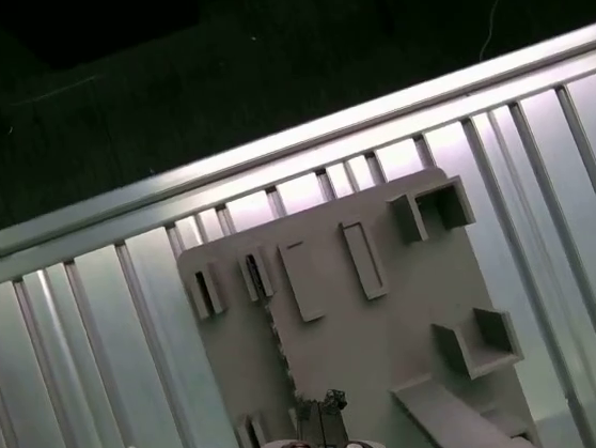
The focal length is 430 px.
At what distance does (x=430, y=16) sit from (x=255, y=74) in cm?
51.2

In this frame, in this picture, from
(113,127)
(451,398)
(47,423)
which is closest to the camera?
(451,398)

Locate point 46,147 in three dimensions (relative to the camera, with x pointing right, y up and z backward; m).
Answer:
(-0.666, 0.204, -1.107)

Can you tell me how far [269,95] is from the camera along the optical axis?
114.8cm

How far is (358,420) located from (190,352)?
0.130m

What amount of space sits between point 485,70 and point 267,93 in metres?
0.878

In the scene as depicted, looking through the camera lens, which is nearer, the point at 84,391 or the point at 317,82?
the point at 84,391

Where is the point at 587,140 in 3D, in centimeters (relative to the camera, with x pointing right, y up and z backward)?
(22.4, 6.4, -33.1)

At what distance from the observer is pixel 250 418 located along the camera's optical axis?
11.26 inches

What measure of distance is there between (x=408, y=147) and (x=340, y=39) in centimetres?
96.0

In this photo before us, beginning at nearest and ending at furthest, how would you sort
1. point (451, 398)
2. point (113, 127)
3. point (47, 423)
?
point (451, 398), point (47, 423), point (113, 127)

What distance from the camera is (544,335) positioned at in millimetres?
316

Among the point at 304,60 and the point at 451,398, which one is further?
the point at 304,60

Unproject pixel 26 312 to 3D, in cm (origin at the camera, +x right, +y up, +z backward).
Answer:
(-20.0, -6.5, -30.2)

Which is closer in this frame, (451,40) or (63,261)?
(63,261)

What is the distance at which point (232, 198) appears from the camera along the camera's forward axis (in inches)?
12.51

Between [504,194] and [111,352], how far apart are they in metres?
0.316

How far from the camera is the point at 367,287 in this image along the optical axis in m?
0.297

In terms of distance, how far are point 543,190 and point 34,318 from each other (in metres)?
0.393

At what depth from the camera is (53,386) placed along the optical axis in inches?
11.69

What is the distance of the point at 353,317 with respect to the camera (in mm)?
304

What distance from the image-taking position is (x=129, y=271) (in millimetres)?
309

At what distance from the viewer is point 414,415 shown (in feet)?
0.810
